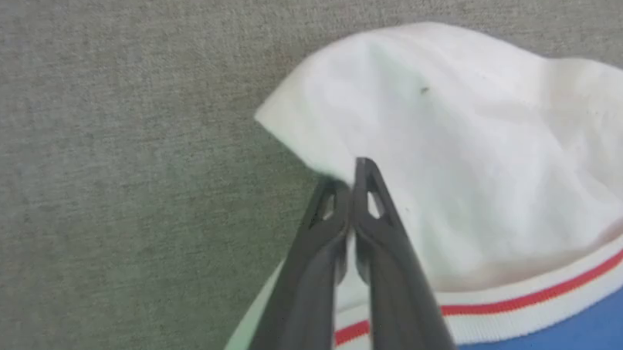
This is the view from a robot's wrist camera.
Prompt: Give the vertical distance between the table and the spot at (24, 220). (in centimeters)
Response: Its height is 0.0 cm.

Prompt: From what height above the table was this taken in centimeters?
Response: It's 11.5 cm up.

